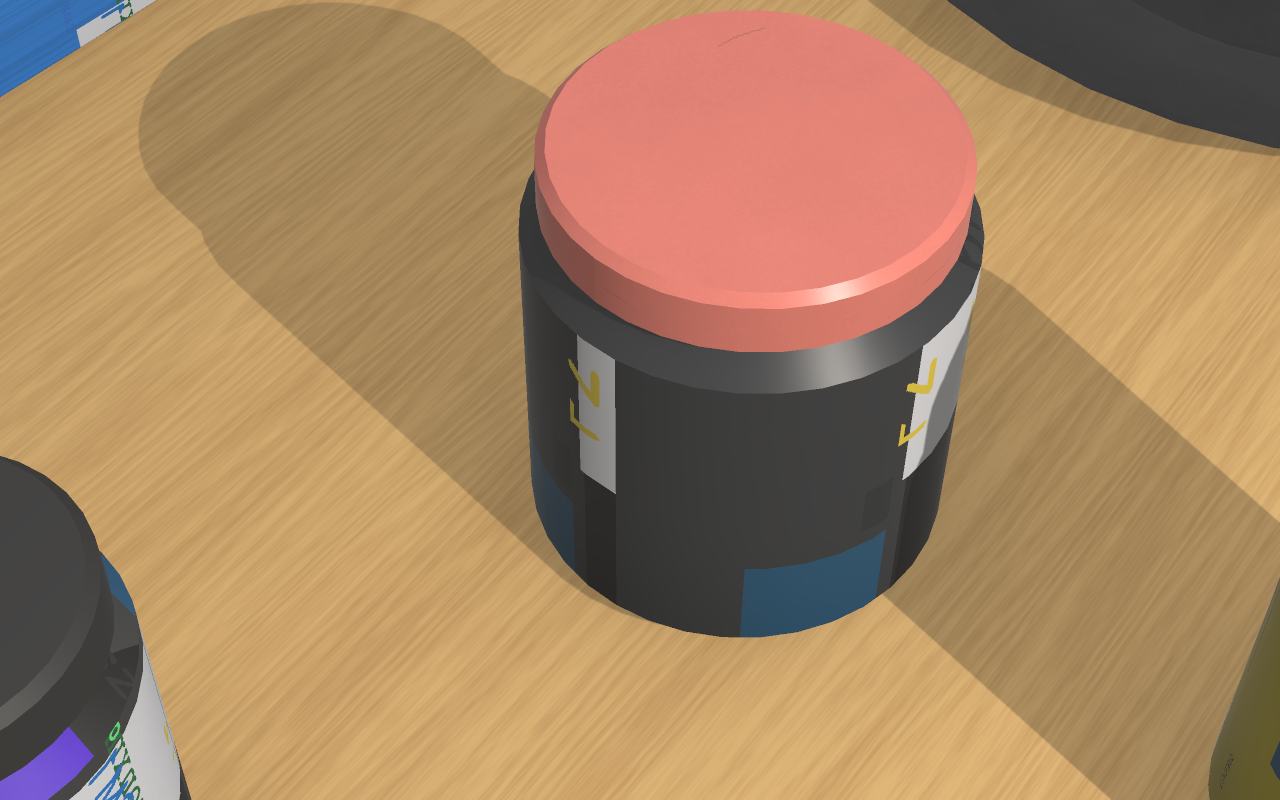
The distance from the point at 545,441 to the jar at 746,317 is 7.2 centimeters.
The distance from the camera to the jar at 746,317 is 36.4 centimeters.
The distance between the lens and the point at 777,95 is 39.7 centimeters.
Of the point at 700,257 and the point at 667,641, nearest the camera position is the point at 700,257.
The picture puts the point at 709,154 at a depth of 38.6 centimeters.
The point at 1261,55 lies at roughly 55.7 centimeters from the camera.
